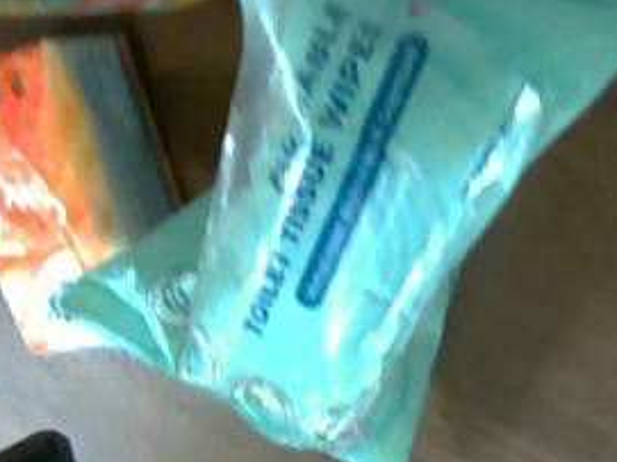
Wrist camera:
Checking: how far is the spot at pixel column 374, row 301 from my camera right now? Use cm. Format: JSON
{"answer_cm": 12.5}

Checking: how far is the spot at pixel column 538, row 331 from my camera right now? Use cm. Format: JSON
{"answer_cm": 15.7}

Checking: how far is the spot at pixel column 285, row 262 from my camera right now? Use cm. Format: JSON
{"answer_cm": 12.6}

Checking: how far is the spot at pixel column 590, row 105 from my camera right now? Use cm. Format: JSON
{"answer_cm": 13.6}

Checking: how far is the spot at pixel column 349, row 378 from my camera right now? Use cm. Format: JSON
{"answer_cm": 13.5}

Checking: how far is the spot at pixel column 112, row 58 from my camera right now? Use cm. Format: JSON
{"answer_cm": 18.0}

